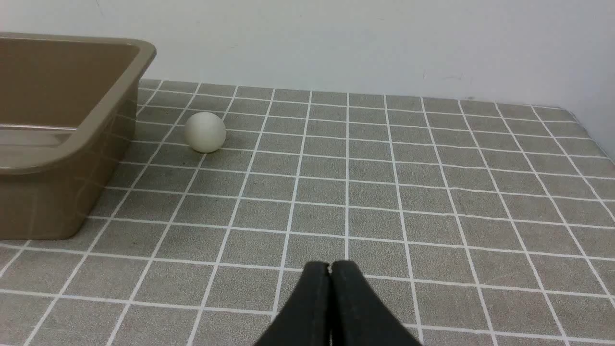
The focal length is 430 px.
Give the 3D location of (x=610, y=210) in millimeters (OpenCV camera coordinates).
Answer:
(303, 33, 435)

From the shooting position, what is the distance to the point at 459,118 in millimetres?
575

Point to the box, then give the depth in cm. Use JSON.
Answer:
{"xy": [96, 116], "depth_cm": 34.2}

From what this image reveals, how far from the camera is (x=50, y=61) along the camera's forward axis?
457 mm

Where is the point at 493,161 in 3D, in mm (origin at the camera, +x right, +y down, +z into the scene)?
(211, -18, 495)

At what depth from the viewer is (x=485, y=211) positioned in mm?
420

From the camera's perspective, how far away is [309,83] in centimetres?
61.9

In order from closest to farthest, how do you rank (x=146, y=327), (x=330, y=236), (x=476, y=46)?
(x=146, y=327)
(x=330, y=236)
(x=476, y=46)

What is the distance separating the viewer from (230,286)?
1.074 ft

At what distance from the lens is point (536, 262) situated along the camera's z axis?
369 millimetres

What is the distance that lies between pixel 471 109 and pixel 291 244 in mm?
363

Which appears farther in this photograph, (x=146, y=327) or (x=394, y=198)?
(x=394, y=198)

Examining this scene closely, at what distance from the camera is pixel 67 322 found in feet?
0.966

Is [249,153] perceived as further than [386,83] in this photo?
No

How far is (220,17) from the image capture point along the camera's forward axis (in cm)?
56.7

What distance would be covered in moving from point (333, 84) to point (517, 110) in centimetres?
25.6

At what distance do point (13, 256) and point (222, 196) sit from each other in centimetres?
17.1

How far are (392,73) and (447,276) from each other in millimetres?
340
